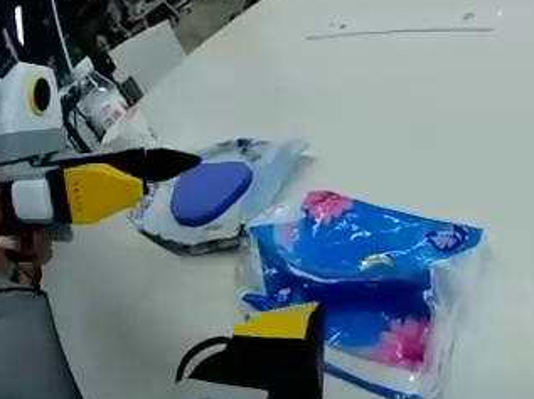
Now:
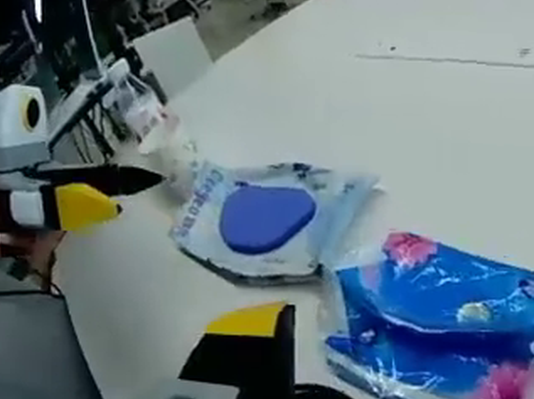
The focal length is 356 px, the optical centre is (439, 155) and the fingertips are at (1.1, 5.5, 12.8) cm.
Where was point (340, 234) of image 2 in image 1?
[269, 200]
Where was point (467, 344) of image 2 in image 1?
[365, 296]
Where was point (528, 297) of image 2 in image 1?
[435, 247]
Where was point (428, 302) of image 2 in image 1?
[335, 255]
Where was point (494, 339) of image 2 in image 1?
[388, 288]
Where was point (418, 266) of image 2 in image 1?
[332, 222]
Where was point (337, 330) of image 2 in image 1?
[254, 287]
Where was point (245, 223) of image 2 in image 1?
[190, 197]
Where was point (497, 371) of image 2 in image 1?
[400, 326]
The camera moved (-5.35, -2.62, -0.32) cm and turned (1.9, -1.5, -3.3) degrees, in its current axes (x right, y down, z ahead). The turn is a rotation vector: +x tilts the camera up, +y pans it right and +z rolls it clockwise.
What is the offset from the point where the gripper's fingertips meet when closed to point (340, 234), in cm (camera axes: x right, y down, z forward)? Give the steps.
Same point in image 1: (269, 200)
Lens distortion: too large to triangulate
Depth by eye ≈ 26.4 cm
Right of the camera ≈ -7.7 cm
Down from the camera ≈ 6.2 cm
From the fingertips = (right, down, depth) - fingertips = (-7.7, 6.2, 26.4) - (1.1, 5.5, 12.8) = (-8.8, 0.7, 13.6) cm
If I closed now, would that point be between the fingertips? no
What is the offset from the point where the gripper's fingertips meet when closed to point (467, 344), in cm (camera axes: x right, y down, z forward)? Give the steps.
Same point in image 1: (365, 296)
Lens distortion: too large to triangulate
Depth by eye ≈ 17.4 cm
Right of the camera ≈ 1.5 cm
Down from the camera ≈ 10.3 cm
From the fingertips = (right, down, depth) - fingertips = (1.5, 10.3, 17.4) - (1.1, 5.5, 12.8) = (0.4, 4.8, 4.6) cm
If I closed now, would that point be between the fingertips? no
